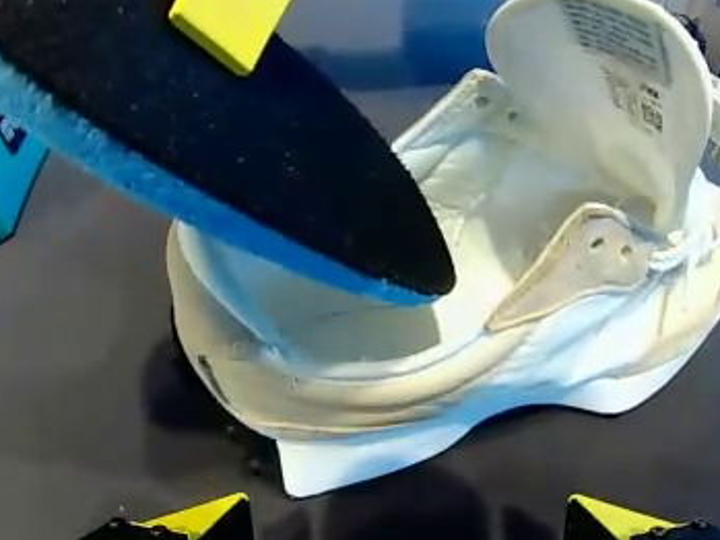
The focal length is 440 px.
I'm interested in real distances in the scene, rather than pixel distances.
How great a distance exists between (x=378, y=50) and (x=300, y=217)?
0.43 metres

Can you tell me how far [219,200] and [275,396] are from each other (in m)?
0.08

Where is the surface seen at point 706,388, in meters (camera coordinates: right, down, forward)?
(0.186, 0.057, 0.174)

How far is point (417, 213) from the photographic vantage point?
11.8 cm

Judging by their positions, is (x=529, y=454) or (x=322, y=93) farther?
(x=529, y=454)

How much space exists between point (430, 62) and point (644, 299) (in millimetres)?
345

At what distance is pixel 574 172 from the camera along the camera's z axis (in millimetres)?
148

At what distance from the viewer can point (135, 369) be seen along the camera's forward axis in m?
0.22

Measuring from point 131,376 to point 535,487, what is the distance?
21.6 cm

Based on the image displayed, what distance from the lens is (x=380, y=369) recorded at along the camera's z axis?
112 mm

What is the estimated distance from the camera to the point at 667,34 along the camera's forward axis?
7.0 centimetres

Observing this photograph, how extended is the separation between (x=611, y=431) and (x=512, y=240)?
10.3cm

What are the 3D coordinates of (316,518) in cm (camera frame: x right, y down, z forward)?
(-2.1, 10.4, 16.3)

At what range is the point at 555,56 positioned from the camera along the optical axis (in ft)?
0.38

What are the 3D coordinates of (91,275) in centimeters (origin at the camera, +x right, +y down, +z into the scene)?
(-19.1, -0.4, 26.9)

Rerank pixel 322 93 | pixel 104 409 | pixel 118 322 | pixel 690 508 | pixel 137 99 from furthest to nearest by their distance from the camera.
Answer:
pixel 118 322, pixel 104 409, pixel 690 508, pixel 322 93, pixel 137 99

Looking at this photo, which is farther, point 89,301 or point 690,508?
point 89,301

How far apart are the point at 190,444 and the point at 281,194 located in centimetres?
17.1

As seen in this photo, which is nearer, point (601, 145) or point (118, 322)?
point (601, 145)

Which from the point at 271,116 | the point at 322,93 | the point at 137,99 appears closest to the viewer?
the point at 137,99

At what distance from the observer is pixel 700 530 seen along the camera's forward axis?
5.9 centimetres

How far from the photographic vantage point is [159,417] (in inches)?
7.83

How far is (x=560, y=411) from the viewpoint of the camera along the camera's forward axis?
0.591 feet
